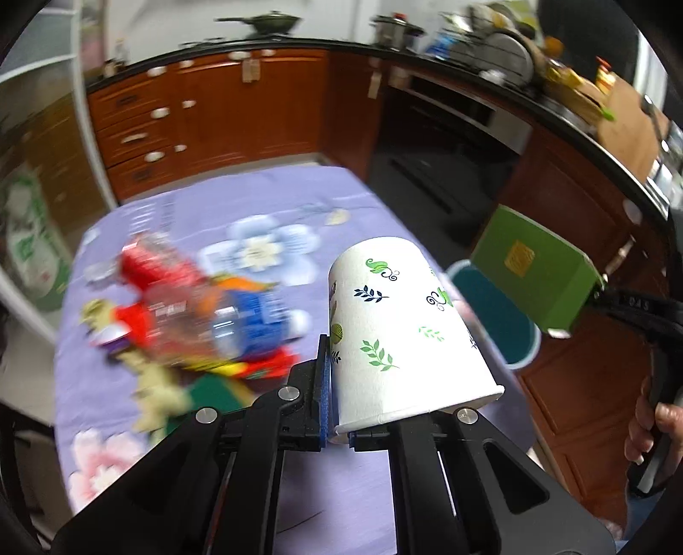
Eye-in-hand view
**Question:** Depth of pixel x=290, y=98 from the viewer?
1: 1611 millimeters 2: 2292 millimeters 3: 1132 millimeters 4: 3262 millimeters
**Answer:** 3

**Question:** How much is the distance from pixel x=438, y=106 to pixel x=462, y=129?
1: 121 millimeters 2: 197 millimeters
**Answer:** 1

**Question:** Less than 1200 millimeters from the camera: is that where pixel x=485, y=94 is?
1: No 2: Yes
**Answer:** 2

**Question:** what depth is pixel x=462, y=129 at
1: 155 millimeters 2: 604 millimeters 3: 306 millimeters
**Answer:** 2

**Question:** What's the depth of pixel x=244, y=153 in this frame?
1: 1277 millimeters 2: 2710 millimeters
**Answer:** 1

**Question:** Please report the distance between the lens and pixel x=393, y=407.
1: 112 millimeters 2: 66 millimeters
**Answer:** 2

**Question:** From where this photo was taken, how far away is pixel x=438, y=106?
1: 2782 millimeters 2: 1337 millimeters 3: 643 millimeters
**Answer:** 3

